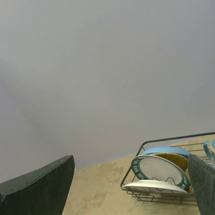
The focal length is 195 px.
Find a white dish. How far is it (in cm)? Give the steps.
Pixel: (156, 186)
Edge pixels: (127, 183), (183, 189)
Size in pixels = sqrt((183 - 127)^2 + (189 - 183)^2) = 56 px
True size: about 16.2 cm
Distance = focal length * true size / size in pixels = 195 * 16.2 / 56 = 56.4 cm
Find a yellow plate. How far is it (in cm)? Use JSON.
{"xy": [172, 157], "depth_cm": 62.9}
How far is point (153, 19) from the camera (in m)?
0.702
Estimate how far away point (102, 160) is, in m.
1.112
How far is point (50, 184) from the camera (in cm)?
10.1
